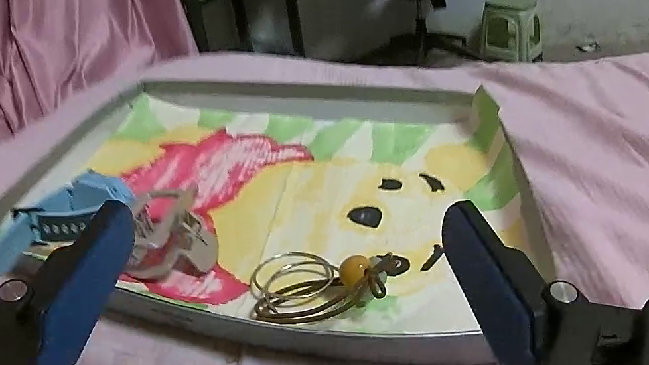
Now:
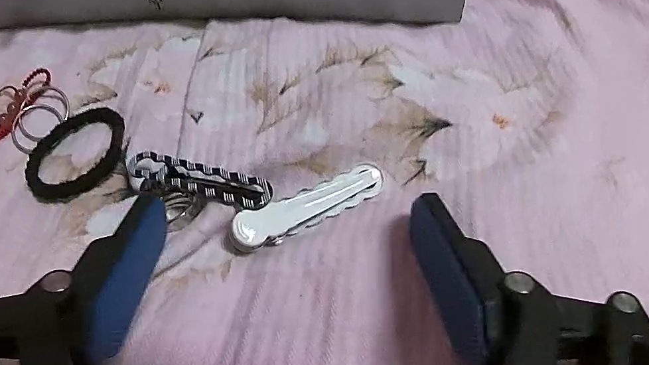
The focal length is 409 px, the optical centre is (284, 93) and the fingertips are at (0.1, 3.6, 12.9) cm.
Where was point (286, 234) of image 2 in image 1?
out of view
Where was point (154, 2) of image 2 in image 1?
[177, 324]
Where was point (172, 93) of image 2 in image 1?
out of view
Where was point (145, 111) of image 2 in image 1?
out of view
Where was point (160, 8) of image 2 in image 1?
[184, 327]
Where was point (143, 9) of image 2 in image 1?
[164, 321]
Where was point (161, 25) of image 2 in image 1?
[185, 349]
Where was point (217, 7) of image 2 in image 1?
[251, 341]
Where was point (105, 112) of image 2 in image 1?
out of view
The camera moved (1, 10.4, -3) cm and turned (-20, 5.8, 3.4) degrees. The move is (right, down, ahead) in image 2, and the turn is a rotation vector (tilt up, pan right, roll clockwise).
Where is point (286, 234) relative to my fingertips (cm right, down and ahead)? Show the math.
Same point in image 1: out of view, so can't triangulate
Depth ~ 12.1 cm
Right of the camera = (x - centre x) * depth / focal length = (286 - 284) * 12.1 / 409 = 0.1 cm
Down from the camera = (y - centre y) * depth / focal length = (234 - 93) * 12.1 / 409 = 4.2 cm
Offset = (right, down, depth) - fingertips = (0.1, 4.2, 12.1) - (0.1, 3.6, 12.9) = (0.0, 0.6, -0.8) cm
Between the fingers? yes
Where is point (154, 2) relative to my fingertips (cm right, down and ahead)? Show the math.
Same point in image 1: (177, 324)
Lens distortion: too large to triangulate
Depth ~ 22.4 cm
Right of the camera ~ -7.5 cm
Down from the camera ~ -5.2 cm
Offset = (right, down, depth) - fingertips = (-7.5, -5.2, 22.4) - (0.1, 3.6, 12.9) = (-7.6, -8.8, 9.5) cm
Between the fingers? no
